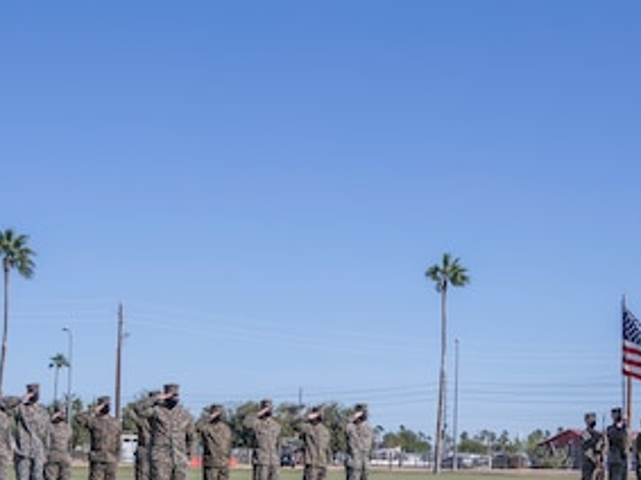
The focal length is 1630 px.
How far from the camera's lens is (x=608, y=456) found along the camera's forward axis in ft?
100

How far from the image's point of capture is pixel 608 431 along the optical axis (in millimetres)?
30790

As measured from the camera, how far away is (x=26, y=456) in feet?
88.8

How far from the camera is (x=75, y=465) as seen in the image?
257 ft

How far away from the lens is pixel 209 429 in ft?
88.0

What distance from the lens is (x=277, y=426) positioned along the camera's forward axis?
28.2 m
